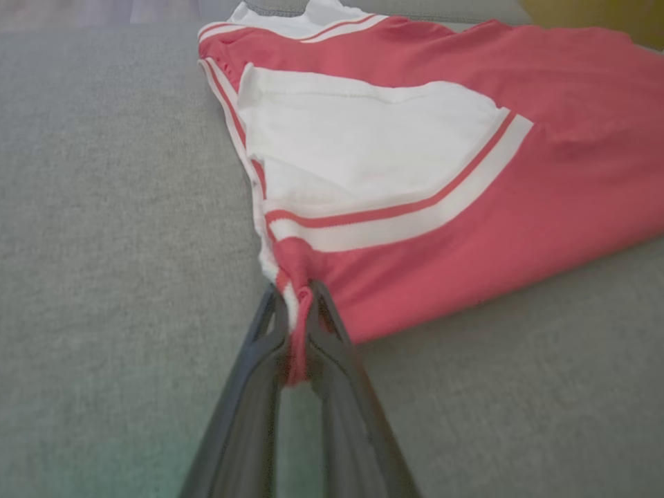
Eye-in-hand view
1. What is the distance between the camera and pixel (x=105, y=233) in cm? Roughly is fine. Leave out the unit.
12
2. What's the z-distance of pixel (x=641, y=267) from the camera in cm? Roughly is fine. Leave out the unit.
17
3. Depth of pixel (x=490, y=282) from the viewer in cm? Roughly is fine. Leave out the unit.
13
